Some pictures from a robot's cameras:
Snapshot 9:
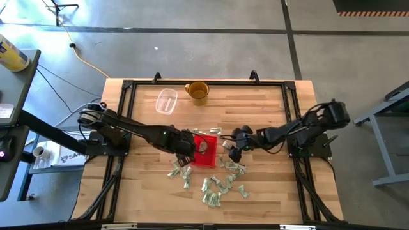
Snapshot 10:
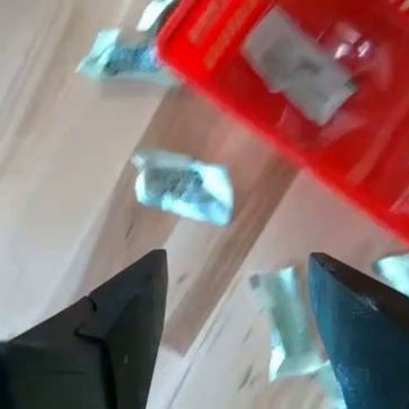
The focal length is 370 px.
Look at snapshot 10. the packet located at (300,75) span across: 1.3 inches
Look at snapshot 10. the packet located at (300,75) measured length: 2.5 inches
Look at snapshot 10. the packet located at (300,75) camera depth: 7.9 inches
